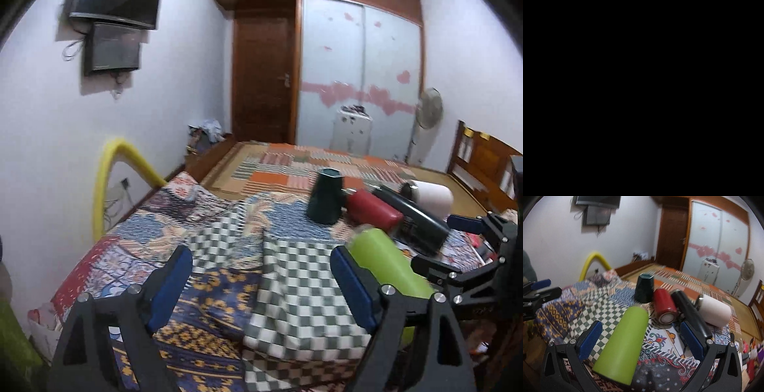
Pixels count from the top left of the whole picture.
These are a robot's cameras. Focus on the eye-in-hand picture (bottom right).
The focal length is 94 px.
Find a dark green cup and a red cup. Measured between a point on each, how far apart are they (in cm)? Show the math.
Dark green cup: pixel (644, 290), depth ≈ 30.7 cm
Red cup: pixel (664, 307), depth ≈ 22.3 cm
Difference in the image plane ≈ 6.6 cm
Depth difference = 30.7 - 22.3 = 8.4 cm
Straight-line distance = √(difference in the image plane² + depth difference²) = √(6.6² + 8.4²) = 10.7 cm
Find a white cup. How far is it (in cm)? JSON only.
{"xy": [716, 312], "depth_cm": 20.8}
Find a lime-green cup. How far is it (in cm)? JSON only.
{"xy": [624, 340], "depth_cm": 12.7}
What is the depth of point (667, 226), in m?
2.06
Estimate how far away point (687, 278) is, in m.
1.09
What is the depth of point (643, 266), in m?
1.22
